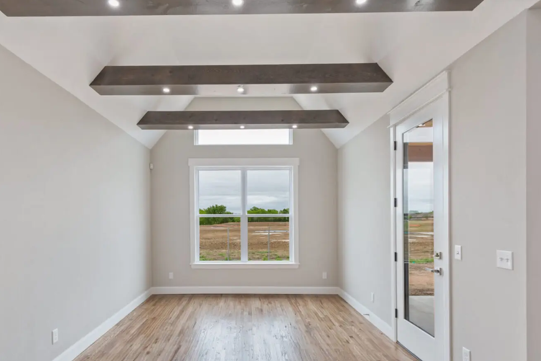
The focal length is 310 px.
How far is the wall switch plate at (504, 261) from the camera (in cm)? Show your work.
Edges: (504, 250), (504, 269)
Real size ≈ 11.7 cm
Size in pixels = 269 - 250 = 19 px
Distance = focal length × real size / size in pixels = 310 × 11.7 / 19 = 190.9 cm
